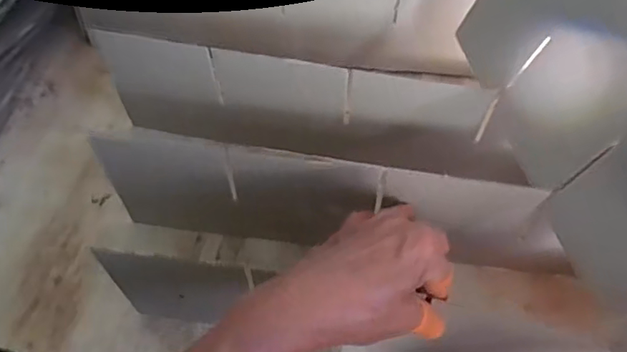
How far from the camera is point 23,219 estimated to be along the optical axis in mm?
514

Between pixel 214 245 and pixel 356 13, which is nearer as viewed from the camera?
pixel 214 245

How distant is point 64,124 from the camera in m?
0.57

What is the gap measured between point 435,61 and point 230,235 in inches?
11.00

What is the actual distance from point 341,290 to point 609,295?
6.98 inches

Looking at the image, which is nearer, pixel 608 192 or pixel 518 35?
pixel 608 192

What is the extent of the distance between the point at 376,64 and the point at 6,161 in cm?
38.4

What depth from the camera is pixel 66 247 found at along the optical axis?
0.50 m

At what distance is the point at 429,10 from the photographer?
0.56 meters

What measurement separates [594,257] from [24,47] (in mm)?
558

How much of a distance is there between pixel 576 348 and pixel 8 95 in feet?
1.93

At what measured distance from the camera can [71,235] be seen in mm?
509

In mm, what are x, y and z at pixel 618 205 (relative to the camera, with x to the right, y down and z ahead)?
(183, 18, 337)

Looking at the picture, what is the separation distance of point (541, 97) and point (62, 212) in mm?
423

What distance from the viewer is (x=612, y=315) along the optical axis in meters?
0.34

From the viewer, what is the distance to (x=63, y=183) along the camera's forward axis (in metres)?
0.53

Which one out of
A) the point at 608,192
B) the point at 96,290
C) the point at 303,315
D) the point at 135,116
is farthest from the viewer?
the point at 135,116

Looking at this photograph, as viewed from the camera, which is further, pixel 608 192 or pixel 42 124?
pixel 42 124

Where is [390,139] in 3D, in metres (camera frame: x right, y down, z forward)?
(0.071, -0.033, 0.514)

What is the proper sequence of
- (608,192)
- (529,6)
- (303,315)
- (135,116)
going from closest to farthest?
(303,315) < (608,192) < (529,6) < (135,116)

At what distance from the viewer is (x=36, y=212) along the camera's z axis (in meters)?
0.52

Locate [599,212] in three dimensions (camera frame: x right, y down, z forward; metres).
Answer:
(0.177, 0.022, 0.347)

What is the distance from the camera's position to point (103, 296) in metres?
0.47
